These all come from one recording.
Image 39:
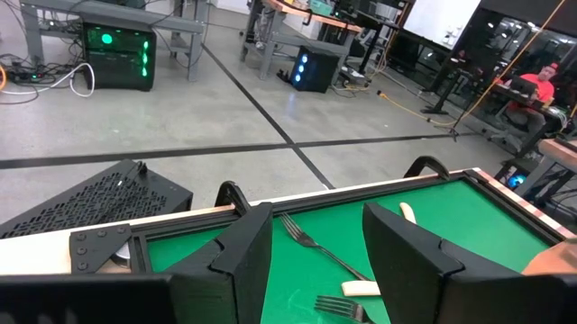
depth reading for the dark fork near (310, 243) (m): 0.46
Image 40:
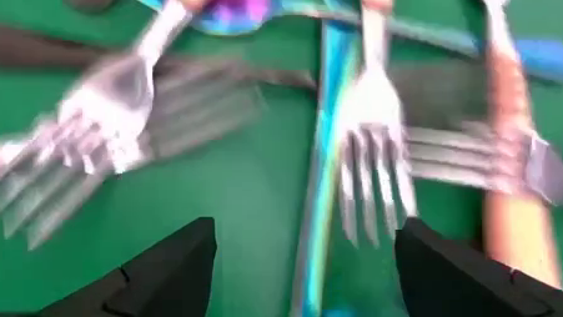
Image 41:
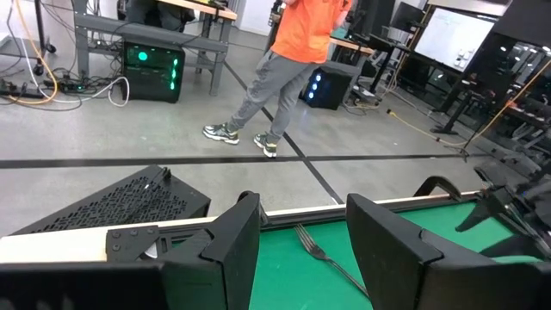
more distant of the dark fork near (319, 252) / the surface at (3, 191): surface at (3, 191)
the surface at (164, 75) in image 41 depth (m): 2.40
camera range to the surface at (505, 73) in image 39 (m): 3.44
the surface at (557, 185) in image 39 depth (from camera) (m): 2.33
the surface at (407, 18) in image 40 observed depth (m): 0.19
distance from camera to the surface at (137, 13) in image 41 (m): 2.32
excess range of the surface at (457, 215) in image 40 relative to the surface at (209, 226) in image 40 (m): 0.06
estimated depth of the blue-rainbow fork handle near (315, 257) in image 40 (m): 0.14
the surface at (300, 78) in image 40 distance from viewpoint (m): 0.17
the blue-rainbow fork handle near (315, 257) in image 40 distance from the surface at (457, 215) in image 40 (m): 0.06
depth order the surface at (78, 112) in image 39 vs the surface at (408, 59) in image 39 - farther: surface at (408, 59) in image 39
